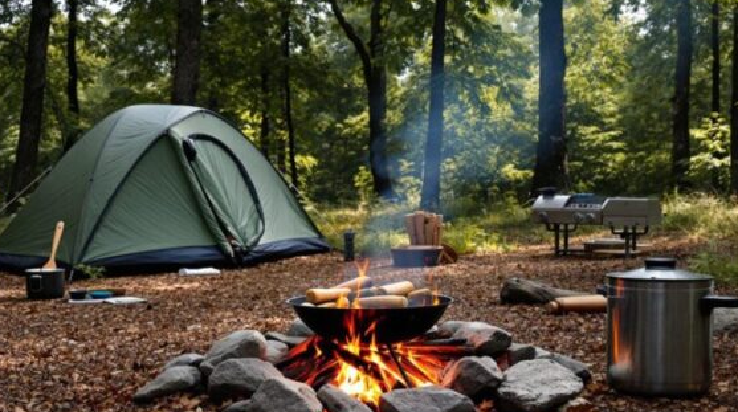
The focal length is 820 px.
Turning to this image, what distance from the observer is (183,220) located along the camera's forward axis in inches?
388

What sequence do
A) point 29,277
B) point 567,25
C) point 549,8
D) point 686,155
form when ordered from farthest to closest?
point 567,25 → point 686,155 → point 549,8 → point 29,277

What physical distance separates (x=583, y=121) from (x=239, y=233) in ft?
64.9

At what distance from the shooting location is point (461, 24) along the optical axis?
58.7ft

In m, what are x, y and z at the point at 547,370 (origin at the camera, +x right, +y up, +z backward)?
(0.88, -0.81, -4.06)

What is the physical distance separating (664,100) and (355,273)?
66.7 feet

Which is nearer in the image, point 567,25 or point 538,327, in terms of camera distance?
point 538,327

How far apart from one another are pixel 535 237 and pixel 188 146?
552cm

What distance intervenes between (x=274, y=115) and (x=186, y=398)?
802 inches

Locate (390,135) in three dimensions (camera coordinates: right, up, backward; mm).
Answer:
(663, 2213, -25796)

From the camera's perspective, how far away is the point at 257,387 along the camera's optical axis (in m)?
3.98

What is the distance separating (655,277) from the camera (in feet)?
12.7

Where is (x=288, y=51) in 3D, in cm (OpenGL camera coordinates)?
(-230, 441, -2322)

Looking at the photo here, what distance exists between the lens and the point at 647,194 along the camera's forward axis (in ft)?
82.1

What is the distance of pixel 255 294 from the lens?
25.4 ft

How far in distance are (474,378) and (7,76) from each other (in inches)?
769

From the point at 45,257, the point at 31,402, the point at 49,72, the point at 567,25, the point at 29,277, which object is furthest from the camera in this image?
the point at 567,25

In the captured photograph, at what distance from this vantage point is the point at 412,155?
3090cm

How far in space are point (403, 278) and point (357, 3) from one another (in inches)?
459

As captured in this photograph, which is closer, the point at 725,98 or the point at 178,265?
the point at 178,265

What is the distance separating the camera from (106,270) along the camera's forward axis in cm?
930

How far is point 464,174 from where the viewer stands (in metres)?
28.4

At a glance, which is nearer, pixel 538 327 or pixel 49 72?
pixel 538 327
